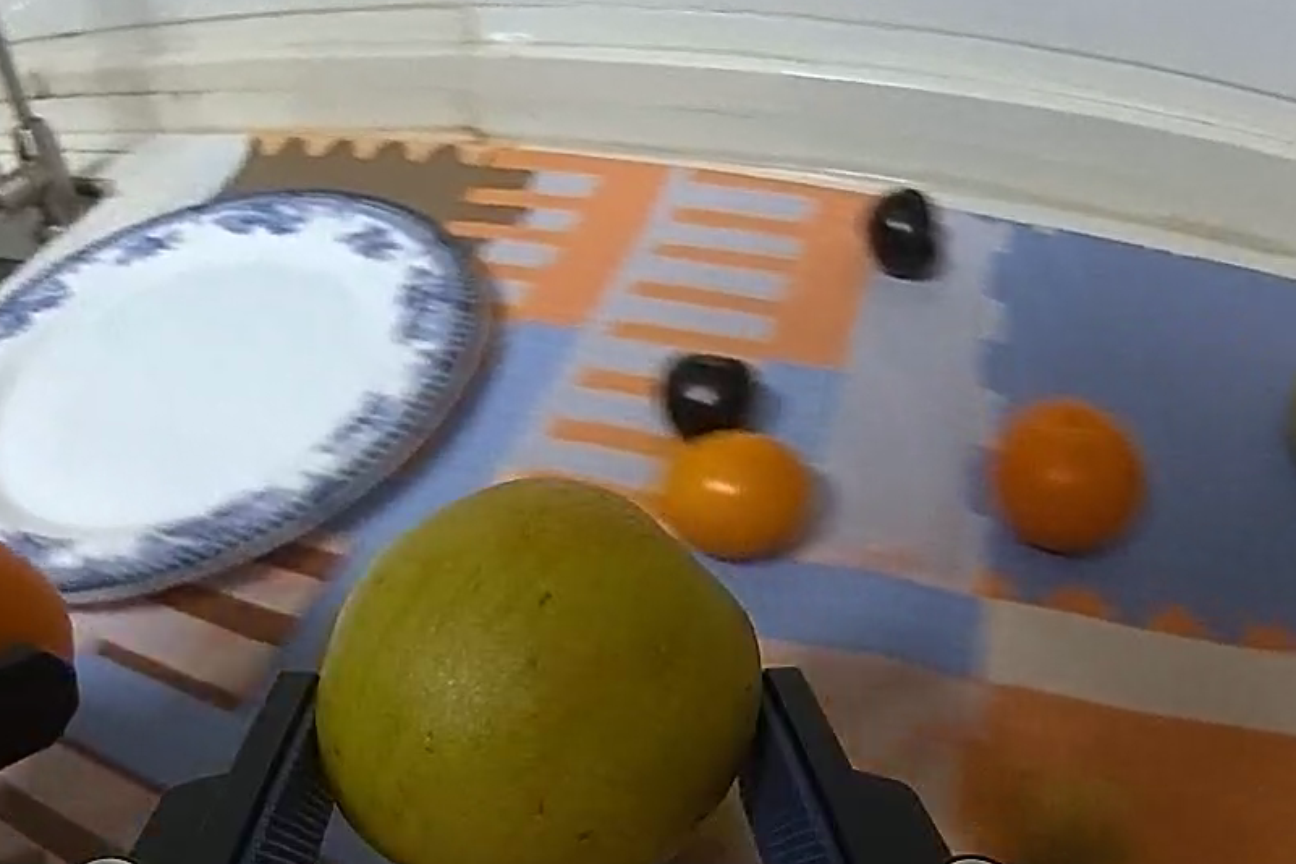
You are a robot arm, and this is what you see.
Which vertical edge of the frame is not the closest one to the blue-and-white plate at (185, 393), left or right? Right
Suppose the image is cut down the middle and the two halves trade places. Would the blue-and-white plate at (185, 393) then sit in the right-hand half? Yes
